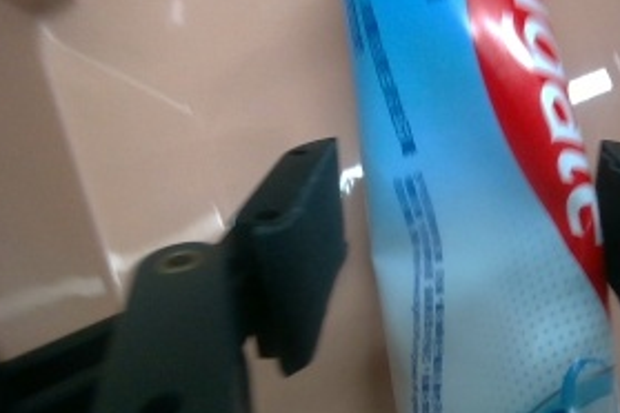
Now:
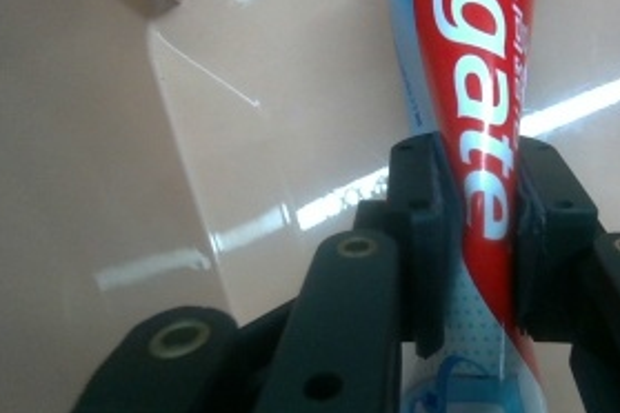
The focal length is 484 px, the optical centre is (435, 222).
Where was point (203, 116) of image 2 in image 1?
[98, 123]
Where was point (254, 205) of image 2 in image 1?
[155, 221]
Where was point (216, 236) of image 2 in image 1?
[117, 256]
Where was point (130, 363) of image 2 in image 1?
on the gripper
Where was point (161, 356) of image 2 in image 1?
on the gripper
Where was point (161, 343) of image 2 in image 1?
on the gripper
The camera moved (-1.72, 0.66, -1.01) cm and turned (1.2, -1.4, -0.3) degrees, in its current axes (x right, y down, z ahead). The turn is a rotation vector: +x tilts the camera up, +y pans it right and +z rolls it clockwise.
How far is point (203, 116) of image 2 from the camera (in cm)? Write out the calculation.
Match in image 1: (98, 123)
Lens distortion: small
Without the rotation = (98, 123) rotated by (-1.2, 1.4, 0.3) degrees = (117, 133)
Parallax in x = 117 - 203 = -86 px
Pixels from centre = 117 - 435 = -318 px
Depth = (focal length · move right - pixels from centre · move ahead) / parallax = (484 · (-1.72) - (-318) · (-1.01)) / (-86) = (-832.48 - 321.18) / (-86) = -1153.66 / (-86) = 13.4 cm
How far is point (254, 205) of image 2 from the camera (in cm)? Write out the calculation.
Match in image 1: (155, 221)
Lens distortion: small
Without the rotation = (155, 221) rotated by (-1.2, 1.4, 0.3) degrees = (171, 230)
Parallax in x = 171 - 254 = -83 px
Pixels from centre = 171 - 435 = -264 px
Depth = (focal length · move right - pixels from centre · move ahead) / parallax = (484 · (-1.72) - (-264) · (-1.01)) / (-83) = (-832.48 - 266.64) / (-83) = -1099.12 / (-83) = 13.2 cm
